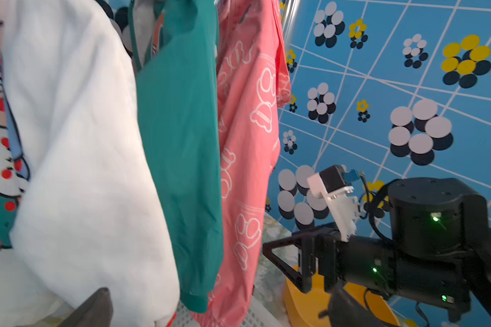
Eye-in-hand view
How far must the end effector travel sideways and vertically to aim directly at the green jacket at pixel (181, 5)? Left: 0.030 metres, then up: 0.112 metres
Robot, how far forward along the gripper's axis is the green jacket at pixel (181, 5) from your fingertips? 0.186 metres
